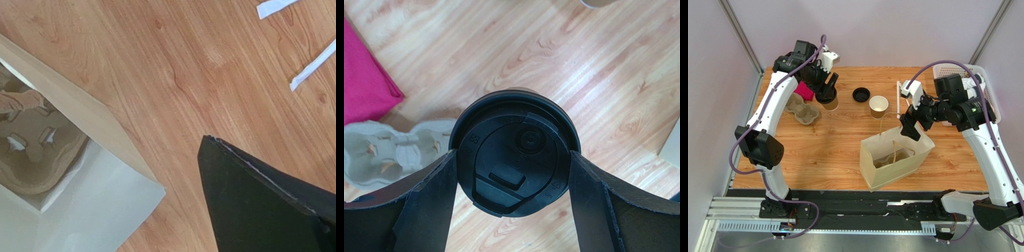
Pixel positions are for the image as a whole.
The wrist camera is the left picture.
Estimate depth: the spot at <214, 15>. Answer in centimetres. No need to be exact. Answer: The camera is 44 cm from the spot at <214, 15>.
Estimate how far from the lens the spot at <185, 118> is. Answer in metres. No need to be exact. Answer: About 0.45 m.
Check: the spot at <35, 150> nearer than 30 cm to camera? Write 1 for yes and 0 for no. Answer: 0
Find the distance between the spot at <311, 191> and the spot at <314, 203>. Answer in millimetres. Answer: 9 mm or so.
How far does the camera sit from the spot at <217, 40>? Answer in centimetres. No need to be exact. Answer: I'd say 45 cm.
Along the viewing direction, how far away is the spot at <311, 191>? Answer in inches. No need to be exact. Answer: About 4 in.
